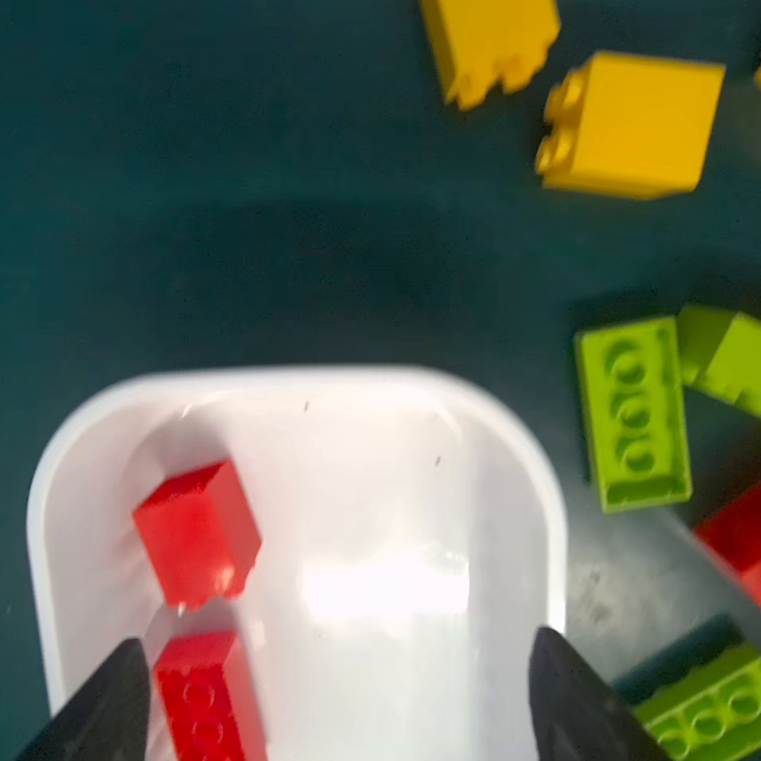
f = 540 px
**Question:** If I exchange the positions of the green brick located at (628, 358) and the red lego located at (197, 529), which way does the red lego located at (197, 529) travel in this photo, right or left?
**Answer:** right

**Question:** In the camera's view, which way would the green brick located at (628, 358) need to slide to line up with the red lego located at (197, 529): right or left?
**Answer:** left

